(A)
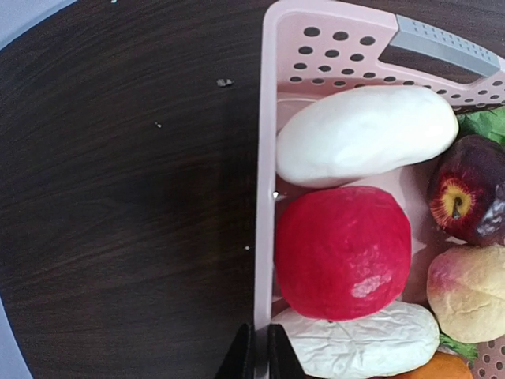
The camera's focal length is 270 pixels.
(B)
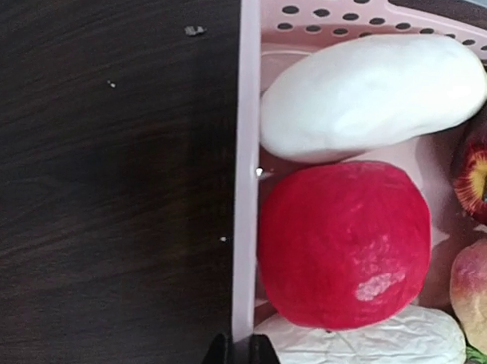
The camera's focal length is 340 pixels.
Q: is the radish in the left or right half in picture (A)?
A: right
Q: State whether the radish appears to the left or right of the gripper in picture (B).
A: right
